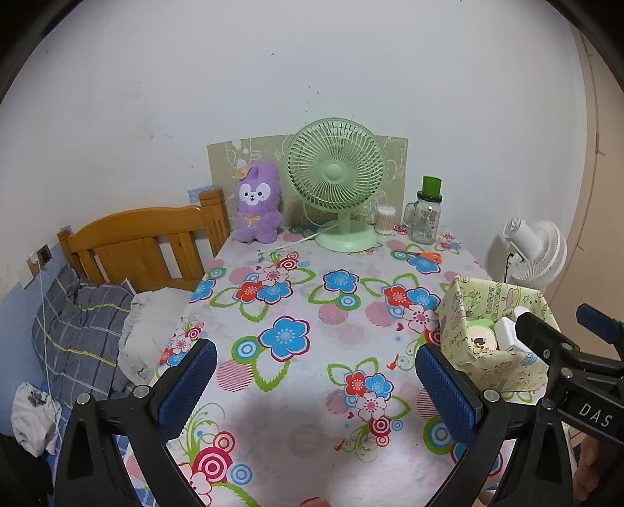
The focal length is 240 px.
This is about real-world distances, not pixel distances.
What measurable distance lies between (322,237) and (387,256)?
0.585 ft

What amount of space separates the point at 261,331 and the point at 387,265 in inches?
12.72

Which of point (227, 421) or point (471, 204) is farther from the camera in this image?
point (471, 204)

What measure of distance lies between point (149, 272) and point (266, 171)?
621mm

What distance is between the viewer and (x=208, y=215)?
669 millimetres

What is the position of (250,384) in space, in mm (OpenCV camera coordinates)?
(-92, 160, 308)

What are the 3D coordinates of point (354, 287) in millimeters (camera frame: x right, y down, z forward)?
(81, 30, 485)

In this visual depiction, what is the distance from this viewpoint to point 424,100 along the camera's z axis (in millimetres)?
518

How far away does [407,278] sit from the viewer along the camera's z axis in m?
0.503

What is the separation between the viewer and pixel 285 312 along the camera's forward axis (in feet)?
1.409

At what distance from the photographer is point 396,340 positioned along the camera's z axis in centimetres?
36.5

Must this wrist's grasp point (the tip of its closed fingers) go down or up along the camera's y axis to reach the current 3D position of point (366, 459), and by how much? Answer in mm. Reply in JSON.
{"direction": "down", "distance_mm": 184}

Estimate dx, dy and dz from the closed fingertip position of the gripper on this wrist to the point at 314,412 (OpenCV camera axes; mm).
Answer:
(0, 147, 143)

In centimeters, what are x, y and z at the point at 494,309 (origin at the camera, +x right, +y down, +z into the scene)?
(31.7, 6.4, 33.2)

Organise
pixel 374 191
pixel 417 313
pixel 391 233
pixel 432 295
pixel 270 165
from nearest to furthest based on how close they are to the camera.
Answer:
pixel 417 313, pixel 432 295, pixel 374 191, pixel 270 165, pixel 391 233

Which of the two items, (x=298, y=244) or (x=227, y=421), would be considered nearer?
(x=227, y=421)

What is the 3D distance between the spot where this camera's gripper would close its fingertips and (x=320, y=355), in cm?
23.9

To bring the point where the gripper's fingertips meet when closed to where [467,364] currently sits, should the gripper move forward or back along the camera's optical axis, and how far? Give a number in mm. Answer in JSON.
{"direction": "forward", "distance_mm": 98}

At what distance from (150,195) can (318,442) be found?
33.46 inches

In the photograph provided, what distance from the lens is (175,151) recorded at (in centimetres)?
58.7

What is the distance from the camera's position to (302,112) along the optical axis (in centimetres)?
55.7

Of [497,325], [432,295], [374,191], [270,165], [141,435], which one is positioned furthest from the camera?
[270,165]

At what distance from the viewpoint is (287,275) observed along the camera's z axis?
1.731 ft

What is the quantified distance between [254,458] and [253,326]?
0.745 ft

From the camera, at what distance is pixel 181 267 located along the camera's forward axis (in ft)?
2.586

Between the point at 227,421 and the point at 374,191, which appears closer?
the point at 227,421

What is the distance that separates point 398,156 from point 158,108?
76.8cm
